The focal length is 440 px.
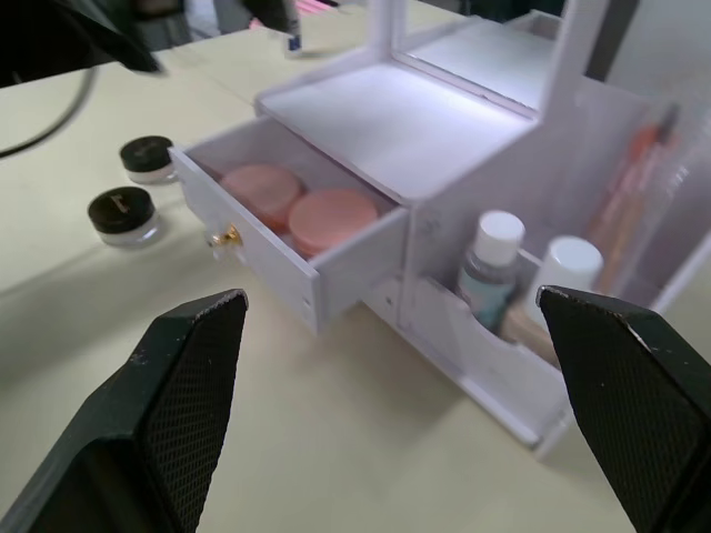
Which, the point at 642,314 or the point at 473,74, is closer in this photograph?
the point at 642,314

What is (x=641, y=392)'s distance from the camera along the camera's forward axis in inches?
2.66

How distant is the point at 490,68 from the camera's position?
1.101 ft

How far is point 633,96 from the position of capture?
0.29 metres

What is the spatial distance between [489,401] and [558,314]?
0.19 meters

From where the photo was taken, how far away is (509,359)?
240 mm

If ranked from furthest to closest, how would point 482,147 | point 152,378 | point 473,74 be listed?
point 473,74 > point 482,147 > point 152,378

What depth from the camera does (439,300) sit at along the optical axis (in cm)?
26.4

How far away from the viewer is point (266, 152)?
0.31 meters

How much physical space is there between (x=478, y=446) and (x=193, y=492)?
0.749 feet

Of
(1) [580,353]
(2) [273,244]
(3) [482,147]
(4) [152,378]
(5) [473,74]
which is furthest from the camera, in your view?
(5) [473,74]

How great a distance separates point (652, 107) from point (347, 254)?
0.22 metres

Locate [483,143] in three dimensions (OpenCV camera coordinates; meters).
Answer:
(0.078, -0.070, 0.266)

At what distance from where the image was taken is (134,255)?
367 mm

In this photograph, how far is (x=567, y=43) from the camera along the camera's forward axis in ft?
0.76

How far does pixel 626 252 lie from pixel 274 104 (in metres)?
0.24

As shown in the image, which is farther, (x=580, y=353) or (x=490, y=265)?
(x=490, y=265)

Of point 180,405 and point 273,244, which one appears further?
point 273,244

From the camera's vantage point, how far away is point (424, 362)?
0.987ft

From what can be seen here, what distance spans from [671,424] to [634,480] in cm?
1.5

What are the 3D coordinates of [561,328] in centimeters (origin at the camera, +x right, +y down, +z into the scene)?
(4.4, 1.5, 9.4)

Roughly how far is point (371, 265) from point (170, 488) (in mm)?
172

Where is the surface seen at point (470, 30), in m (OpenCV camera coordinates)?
(0.105, -0.211, 0.402)
